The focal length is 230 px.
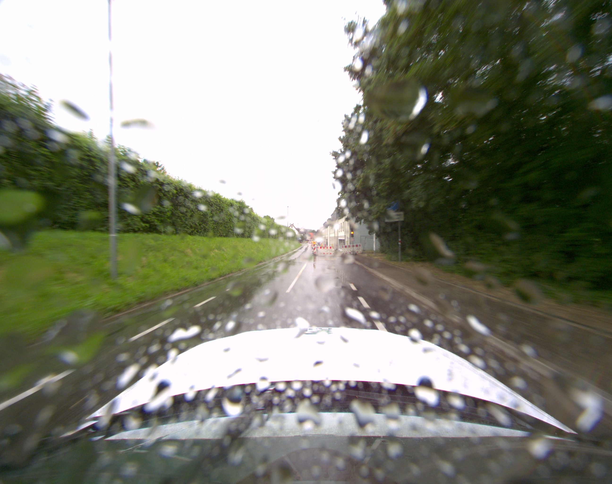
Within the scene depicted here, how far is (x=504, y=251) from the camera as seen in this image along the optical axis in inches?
255

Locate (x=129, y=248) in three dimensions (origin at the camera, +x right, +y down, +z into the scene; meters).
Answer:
(-6.22, 0.28, 7.86)

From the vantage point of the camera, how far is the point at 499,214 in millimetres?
6421

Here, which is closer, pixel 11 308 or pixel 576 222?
pixel 11 308

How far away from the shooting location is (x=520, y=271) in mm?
6089

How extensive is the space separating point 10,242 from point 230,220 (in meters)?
17.3

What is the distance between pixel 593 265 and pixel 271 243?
92.5 ft

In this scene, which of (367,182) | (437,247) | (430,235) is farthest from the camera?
(430,235)

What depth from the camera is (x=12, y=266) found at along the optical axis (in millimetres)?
4724

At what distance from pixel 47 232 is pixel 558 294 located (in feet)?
46.3

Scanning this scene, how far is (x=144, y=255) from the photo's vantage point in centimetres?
816

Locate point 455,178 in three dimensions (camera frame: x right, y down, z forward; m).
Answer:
(4.74, -2.01, 7.50)

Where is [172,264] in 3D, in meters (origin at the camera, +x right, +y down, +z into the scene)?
(-5.34, 0.93, 8.91)

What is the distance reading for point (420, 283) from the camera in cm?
710

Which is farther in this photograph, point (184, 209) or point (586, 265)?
point (184, 209)

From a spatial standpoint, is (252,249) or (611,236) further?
(252,249)

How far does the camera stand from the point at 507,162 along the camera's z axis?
5.14 m

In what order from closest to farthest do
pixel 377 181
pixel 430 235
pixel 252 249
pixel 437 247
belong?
pixel 377 181
pixel 437 247
pixel 430 235
pixel 252 249

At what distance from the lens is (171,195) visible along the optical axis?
13.5 m

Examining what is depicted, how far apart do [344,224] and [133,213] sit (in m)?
28.7

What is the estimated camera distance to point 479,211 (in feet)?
21.9

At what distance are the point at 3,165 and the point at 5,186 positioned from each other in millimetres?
572

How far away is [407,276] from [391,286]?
5.50 feet
